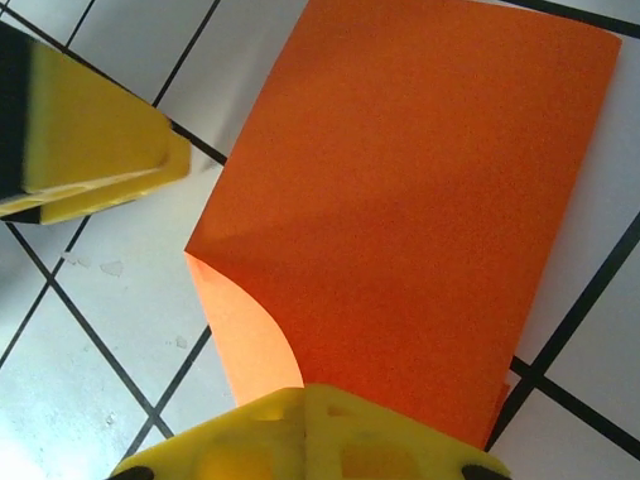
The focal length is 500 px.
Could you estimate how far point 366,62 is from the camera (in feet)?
0.581

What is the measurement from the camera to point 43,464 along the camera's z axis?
221mm

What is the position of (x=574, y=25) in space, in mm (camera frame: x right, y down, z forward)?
(79, -66, 156)

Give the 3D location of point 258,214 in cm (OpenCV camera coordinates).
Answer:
(-2.1, -0.9, 17.1)

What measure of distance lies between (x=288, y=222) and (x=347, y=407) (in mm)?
94

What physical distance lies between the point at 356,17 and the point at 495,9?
0.048 m

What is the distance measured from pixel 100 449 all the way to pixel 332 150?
0.518 ft

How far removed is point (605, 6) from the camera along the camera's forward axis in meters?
0.153

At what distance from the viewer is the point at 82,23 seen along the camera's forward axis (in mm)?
285

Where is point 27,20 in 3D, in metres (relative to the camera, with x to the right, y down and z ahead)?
(-0.196, -0.146, 0.317)

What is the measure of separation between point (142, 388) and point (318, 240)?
104 mm

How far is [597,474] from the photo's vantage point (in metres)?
0.130

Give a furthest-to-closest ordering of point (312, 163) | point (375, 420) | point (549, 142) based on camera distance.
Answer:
point (312, 163) → point (549, 142) → point (375, 420)

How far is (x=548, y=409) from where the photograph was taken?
13.8 centimetres

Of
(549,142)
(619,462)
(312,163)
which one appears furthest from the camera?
(312,163)

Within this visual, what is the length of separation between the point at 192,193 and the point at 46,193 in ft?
0.338

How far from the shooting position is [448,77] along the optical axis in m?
0.166

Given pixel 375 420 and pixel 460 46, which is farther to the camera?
pixel 460 46

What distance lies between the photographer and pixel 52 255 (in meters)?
0.250

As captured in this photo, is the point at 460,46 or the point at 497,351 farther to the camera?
the point at 460,46

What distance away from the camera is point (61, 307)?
23.8cm

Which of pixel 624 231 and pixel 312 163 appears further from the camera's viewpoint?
pixel 312 163

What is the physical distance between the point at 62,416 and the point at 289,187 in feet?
0.505
